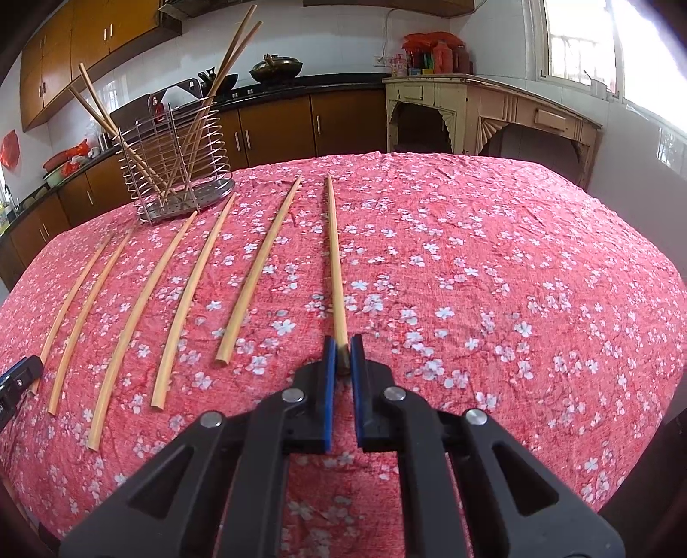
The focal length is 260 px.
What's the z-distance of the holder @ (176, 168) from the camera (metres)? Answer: around 0.237 m
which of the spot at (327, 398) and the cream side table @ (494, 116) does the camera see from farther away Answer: the cream side table @ (494, 116)
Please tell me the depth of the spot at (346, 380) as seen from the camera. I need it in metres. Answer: around 0.120 m
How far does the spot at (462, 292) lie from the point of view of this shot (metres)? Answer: around 0.158 m
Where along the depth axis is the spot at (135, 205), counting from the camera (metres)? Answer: around 0.344 m
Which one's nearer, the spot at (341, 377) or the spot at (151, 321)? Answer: the spot at (341, 377)
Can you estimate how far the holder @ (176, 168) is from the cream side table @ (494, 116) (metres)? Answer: around 0.800 m
